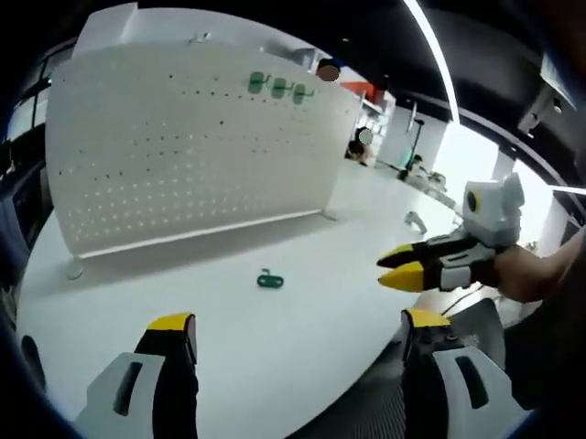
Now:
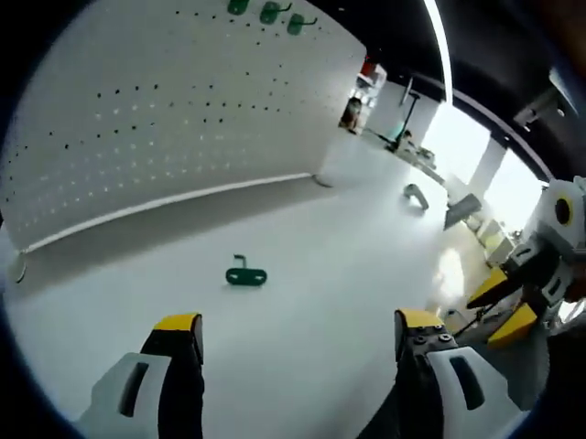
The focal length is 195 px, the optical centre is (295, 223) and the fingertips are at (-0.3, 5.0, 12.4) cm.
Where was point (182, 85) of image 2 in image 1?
[202, 139]
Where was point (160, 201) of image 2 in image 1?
[190, 234]
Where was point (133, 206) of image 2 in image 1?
[166, 236]
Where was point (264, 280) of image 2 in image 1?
[281, 284]
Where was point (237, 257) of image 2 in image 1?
[264, 270]
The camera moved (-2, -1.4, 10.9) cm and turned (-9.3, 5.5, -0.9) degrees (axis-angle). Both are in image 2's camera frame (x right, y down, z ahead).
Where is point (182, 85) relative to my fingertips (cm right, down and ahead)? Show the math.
Match in image 1: (202, 139)
Lens distortion: too large to triangulate
Depth ≈ 16.5 cm
Right of the camera ≈ -14.1 cm
Down from the camera ≈ -17.2 cm
Offset = (right, down, depth) - fingertips = (-14.1, -17.2, 16.5) - (-0.3, 5.0, 12.4) = (-13.8, -22.2, 4.1) cm
Would the fingertips close on that exact spot? no
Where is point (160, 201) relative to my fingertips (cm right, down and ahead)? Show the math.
Match in image 1: (190, 234)
Lens distortion: too large to triangulate
Depth ≈ 24.7 cm
Right of the camera ≈ -20.9 cm
Down from the camera ≈ -3.4 cm
Offset = (right, down, depth) - fingertips = (-20.9, -3.4, 24.7) - (-0.3, 5.0, 12.4) = (-20.6, -8.4, 12.3) cm
Would the fingertips close on that exact spot? no
